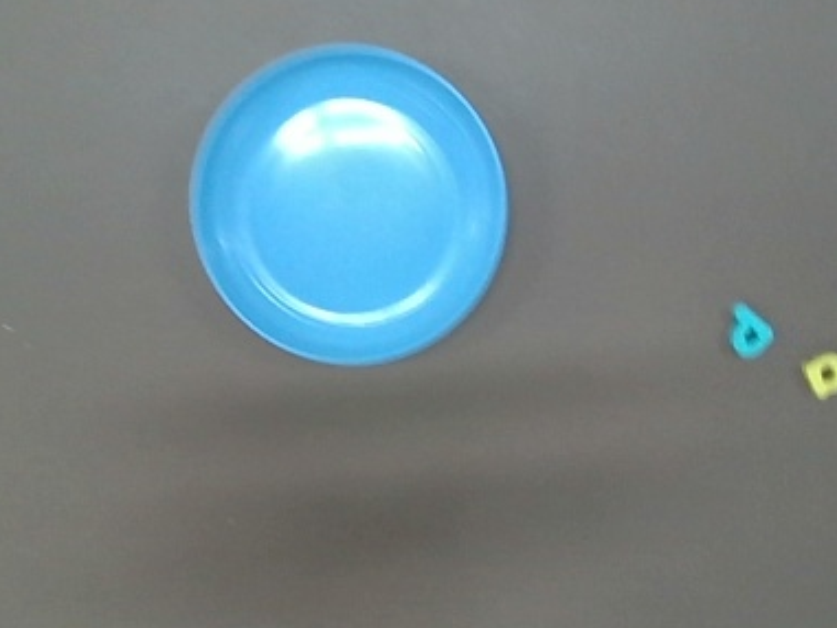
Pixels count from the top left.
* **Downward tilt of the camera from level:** 82°
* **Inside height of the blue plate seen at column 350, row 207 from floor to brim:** 2 cm
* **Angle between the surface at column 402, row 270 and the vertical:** 87°
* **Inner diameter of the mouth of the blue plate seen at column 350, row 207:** 19 cm
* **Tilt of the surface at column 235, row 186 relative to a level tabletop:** 20°
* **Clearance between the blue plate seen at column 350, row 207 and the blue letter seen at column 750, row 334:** 16 cm
